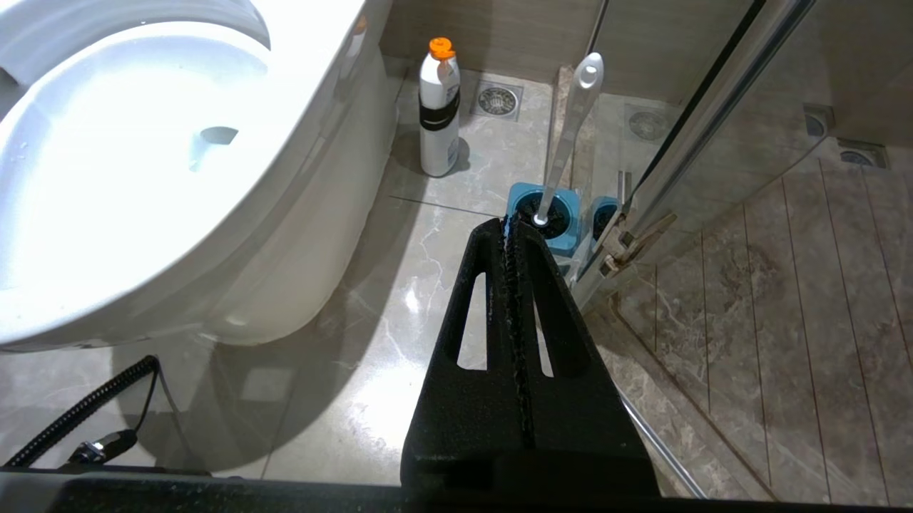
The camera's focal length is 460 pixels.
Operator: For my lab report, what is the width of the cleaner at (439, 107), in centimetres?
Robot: 6
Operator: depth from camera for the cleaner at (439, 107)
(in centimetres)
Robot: 70
